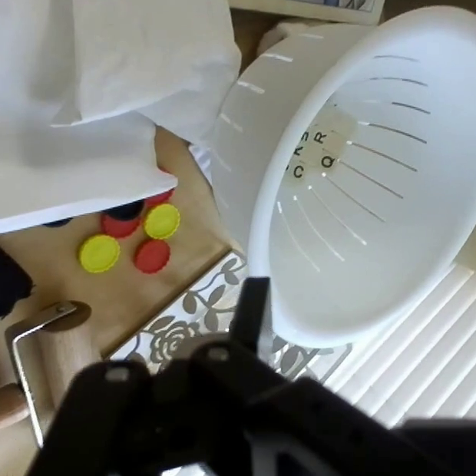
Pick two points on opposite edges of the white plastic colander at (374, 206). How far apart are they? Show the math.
Physical span ≈ 24.4 cm
Endpoints: (343, 24), (394, 318)
Span in the image = √((394 - 343)² + (318 - 24)²) = 298 px
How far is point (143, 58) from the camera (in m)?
0.373
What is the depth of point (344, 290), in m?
0.491
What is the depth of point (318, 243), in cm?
52.1
